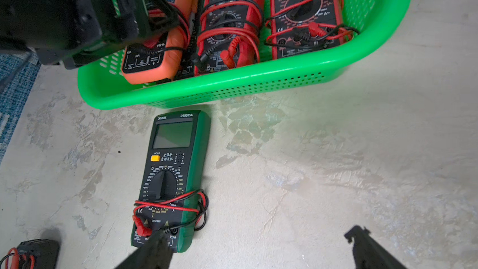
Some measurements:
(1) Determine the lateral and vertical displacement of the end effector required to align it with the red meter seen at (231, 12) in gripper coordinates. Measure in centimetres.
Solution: left 3.8 centimetres; up 11.1 centimetres
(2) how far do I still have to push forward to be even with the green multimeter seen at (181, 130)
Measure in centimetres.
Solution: about 18.1 centimetres
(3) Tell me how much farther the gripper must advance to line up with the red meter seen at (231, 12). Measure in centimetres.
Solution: about 22.3 centimetres
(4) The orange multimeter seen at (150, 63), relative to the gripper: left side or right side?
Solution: left
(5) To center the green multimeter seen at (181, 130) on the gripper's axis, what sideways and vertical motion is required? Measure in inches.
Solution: left 4.4 inches; down 1.0 inches
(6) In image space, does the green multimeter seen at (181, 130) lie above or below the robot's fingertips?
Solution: above
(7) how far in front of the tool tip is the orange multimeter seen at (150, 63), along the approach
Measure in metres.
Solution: about 0.186 metres
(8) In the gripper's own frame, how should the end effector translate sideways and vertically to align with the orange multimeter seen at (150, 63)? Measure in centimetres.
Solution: left 13.7 centimetres; up 5.8 centimetres
